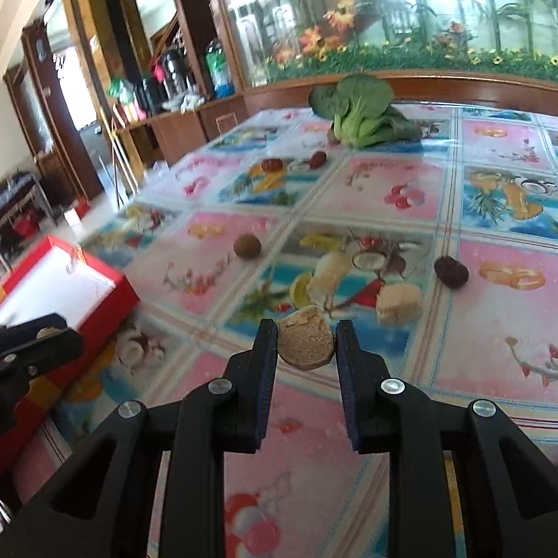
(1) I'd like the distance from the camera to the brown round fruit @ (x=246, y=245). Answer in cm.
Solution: 25.0
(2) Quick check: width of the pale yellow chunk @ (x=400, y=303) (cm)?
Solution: 2.7
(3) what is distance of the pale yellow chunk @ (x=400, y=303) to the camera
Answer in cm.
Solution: 16.3
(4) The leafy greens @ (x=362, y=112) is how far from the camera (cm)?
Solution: 36.9
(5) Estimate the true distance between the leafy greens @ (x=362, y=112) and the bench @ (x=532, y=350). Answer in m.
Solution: 0.340
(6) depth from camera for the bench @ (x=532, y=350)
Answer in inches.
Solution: 5.4
